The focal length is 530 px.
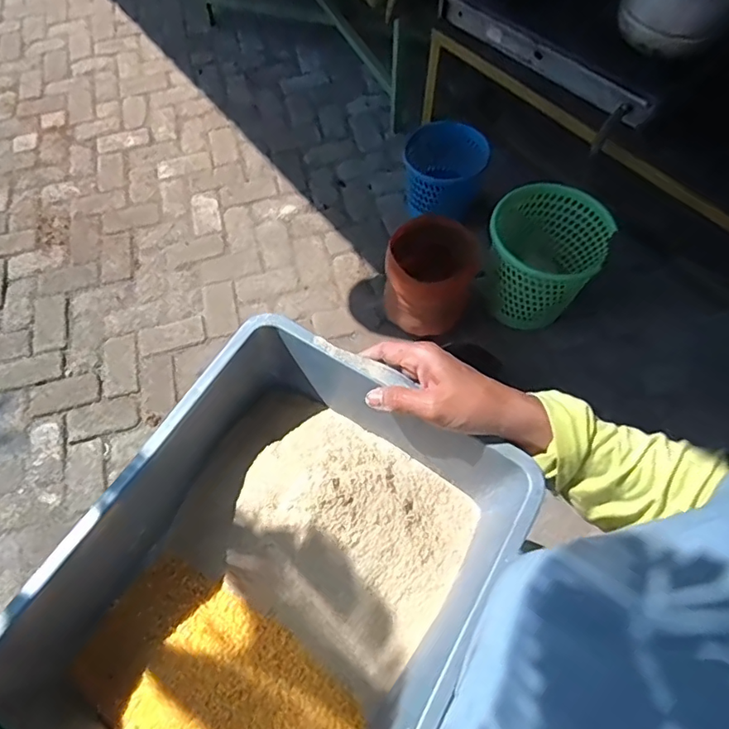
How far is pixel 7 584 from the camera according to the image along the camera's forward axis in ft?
4.090

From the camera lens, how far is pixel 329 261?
176.1 centimetres

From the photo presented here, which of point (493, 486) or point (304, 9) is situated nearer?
point (493, 486)

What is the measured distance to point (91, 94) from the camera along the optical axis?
2132mm

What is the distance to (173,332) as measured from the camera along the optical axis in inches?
62.81

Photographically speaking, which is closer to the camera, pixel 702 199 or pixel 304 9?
pixel 702 199

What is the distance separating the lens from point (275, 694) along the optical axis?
396 mm

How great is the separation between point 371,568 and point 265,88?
7.342 feet

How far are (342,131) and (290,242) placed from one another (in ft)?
1.886

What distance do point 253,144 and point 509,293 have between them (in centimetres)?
113.3

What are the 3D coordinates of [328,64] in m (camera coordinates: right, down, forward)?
(-0.153, -1.271, 2.235)

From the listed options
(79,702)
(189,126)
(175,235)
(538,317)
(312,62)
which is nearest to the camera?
(79,702)

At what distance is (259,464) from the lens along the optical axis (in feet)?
1.448

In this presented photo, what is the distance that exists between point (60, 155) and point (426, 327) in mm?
1582

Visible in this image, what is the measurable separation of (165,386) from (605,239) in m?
1.294

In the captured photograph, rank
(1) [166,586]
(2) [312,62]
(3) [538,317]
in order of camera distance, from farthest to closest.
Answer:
(2) [312,62]
(3) [538,317]
(1) [166,586]

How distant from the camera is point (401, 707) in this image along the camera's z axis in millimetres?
362

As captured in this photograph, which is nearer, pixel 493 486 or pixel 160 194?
pixel 493 486

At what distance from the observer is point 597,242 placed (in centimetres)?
146.1

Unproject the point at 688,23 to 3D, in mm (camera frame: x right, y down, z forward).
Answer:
(663, -699, 1126)

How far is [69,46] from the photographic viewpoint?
7.514 ft

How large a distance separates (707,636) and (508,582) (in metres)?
0.120

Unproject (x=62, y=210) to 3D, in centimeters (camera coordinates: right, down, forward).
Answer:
(-108.8, -55.4, 184.0)
